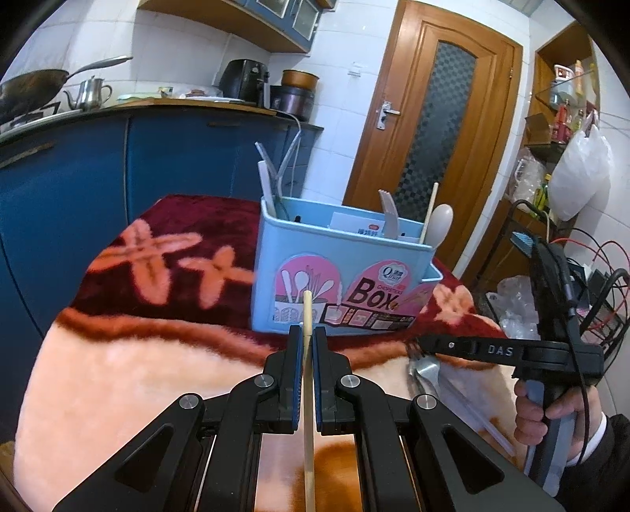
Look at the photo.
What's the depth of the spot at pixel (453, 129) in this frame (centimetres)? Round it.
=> around 105 cm
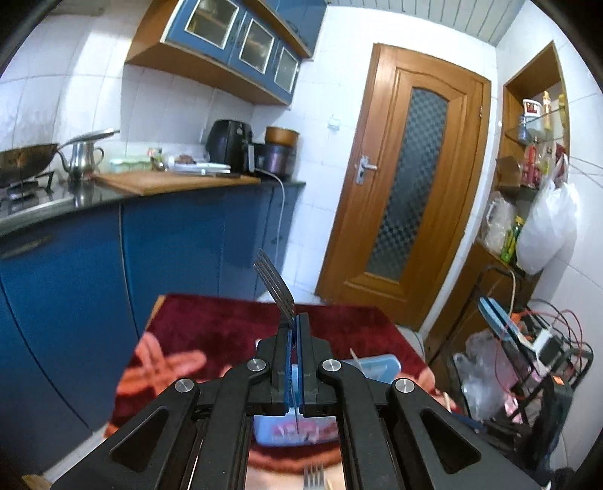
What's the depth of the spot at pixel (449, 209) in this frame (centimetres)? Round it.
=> around 122 cm
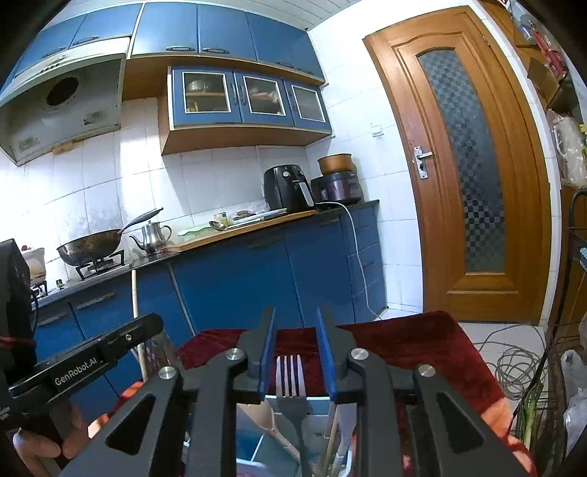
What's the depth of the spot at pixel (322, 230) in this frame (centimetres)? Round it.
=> around 107 cm
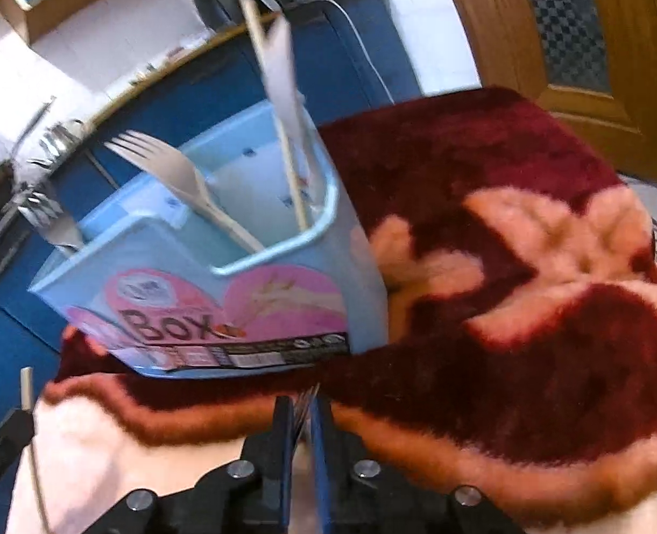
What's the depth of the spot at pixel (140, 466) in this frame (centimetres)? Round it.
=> around 15 cm
